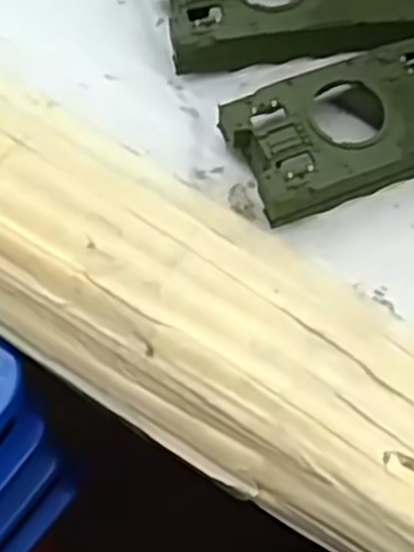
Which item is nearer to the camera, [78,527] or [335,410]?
[335,410]

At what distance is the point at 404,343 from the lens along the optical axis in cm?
27.3

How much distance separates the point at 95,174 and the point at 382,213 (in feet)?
0.343

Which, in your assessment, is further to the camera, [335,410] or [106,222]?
[106,222]

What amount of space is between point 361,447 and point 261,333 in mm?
50

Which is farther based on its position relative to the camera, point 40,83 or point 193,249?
point 40,83

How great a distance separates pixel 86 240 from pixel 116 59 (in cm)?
8.3

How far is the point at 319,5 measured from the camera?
1.035ft

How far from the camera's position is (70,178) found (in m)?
0.293

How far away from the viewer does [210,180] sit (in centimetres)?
30.3

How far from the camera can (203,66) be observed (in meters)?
0.313

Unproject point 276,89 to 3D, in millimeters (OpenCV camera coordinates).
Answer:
(25, -64, 296)

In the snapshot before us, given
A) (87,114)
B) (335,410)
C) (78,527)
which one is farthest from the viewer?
(78,527)

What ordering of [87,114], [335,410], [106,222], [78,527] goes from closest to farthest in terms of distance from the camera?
[335,410], [106,222], [87,114], [78,527]

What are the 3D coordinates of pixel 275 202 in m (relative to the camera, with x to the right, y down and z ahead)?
(0.023, -0.024, 0.279)

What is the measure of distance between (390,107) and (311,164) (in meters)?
0.039

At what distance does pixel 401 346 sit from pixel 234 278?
0.201 feet

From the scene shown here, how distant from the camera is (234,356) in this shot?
264mm

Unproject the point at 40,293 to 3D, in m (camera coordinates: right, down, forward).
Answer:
(-0.058, 0.006, 0.282)

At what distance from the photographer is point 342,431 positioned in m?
0.257

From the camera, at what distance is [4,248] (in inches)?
11.28

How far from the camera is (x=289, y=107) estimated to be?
0.291 m

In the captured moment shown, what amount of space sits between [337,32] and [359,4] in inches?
0.57
